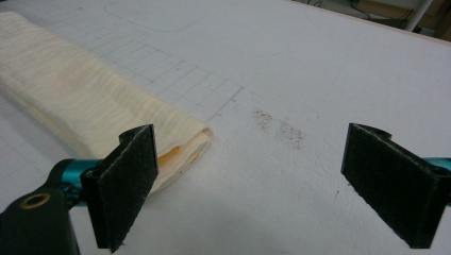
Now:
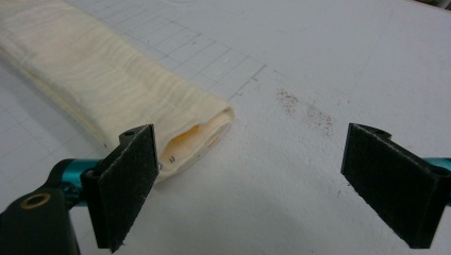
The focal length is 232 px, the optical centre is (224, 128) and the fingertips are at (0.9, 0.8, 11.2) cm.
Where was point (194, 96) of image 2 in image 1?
[174, 120]
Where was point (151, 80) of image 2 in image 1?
[137, 106]
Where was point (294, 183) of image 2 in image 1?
[267, 192]
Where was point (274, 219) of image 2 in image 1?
[250, 226]
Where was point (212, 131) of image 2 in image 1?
[191, 150]
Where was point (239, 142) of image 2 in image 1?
[219, 158]
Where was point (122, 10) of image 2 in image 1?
[112, 40]
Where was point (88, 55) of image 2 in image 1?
[81, 86]
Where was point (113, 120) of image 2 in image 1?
[103, 146]
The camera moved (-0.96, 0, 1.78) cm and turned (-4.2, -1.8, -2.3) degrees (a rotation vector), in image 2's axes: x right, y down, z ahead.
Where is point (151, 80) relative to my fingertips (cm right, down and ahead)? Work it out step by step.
Same point in image 1: (137, 106)
Lens distortion: small
Without the rotation = (137, 106) rotated by (4.2, 1.8, 2.3) degrees = (146, 86)
Disparity in y = 86 - 80 = 6 px, too small to triangulate
Depth ≈ 16.3 cm
Right of the camera = (x - centre x) * depth / focal length = (151 - 224) * 16.3 / 232 = -5.1 cm
Down from the camera = (y - centre y) * depth / focal length = (80 - 128) * 16.3 / 232 = -3.4 cm
From the fingertips = (right, down, depth) - fingertips = (-5.1, -3.4, 16.3) - (0.9, 0.8, 11.2) = (-6.0, -4.2, 5.1) cm
Would the fingertips close on that exact spot? no
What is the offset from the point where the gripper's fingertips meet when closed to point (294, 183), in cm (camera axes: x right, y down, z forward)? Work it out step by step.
Same point in image 1: (267, 192)
Lens distortion: small
Without the rotation = (267, 192) rotated by (4.2, 1.8, 2.3) degrees = (272, 176)
Disparity in x = 272 - 294 = -22 px
Pixels from centre = 272 - 224 = 48 px
Depth = (focal length * move right - pixels from centre * move ahead) / disparity = (232 * (-0.96) - 48 * 1.78) / (-22) = (-222.72 - 85.44) / (-22) = -308.16 / (-22) = 14.0 cm
Right of the camera = (x - centre x) * depth / focal length = (294 - 224) * 14.0 / 232 = 4.2 cm
Down from the camera = (y - centre y) * depth / focal length = (183 - 128) * 14.0 / 232 = 3.3 cm
From the fingertips = (right, down, depth) - fingertips = (4.2, 3.3, 14.0) - (0.9, 0.8, 11.2) = (3.3, 2.5, 2.8) cm
Would the fingertips close on that exact spot? no
